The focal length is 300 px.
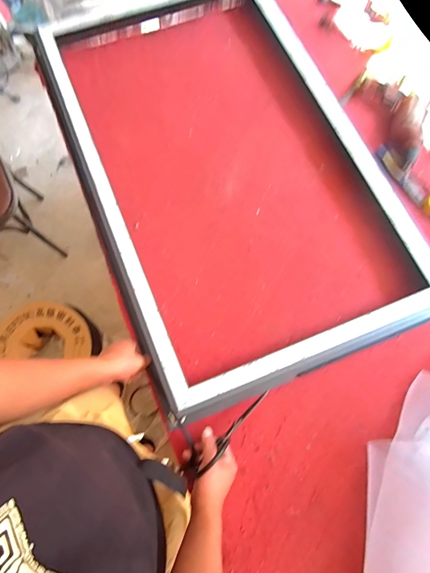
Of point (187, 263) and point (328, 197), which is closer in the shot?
point (187, 263)

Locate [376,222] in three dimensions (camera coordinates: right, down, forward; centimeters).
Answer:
(39.5, -15.0, 80.1)

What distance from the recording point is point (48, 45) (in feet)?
2.851

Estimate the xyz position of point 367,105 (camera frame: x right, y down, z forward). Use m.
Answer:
(0.429, -0.507, 0.962)

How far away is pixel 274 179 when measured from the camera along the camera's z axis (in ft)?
2.808

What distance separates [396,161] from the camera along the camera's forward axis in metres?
0.897

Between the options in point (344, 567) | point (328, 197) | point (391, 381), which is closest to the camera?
point (344, 567)

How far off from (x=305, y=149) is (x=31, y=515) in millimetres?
948

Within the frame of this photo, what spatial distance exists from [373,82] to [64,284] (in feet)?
4.933

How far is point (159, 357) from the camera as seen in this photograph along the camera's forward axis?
0.616 meters

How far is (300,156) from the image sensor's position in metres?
0.878

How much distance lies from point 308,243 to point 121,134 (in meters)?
0.585

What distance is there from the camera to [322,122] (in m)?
0.897

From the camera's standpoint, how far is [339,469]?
2.025 feet

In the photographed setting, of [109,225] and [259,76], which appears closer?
[109,225]

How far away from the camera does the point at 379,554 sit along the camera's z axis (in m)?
0.571

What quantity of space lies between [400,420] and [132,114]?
1023mm

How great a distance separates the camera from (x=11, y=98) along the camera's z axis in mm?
1787

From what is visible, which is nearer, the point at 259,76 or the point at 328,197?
the point at 328,197

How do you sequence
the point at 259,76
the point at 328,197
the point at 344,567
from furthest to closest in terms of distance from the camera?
1. the point at 259,76
2. the point at 328,197
3. the point at 344,567

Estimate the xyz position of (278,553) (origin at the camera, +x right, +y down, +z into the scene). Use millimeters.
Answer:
(127, 538, 564)

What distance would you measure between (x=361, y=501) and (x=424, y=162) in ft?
2.890

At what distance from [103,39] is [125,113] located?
0.267 m
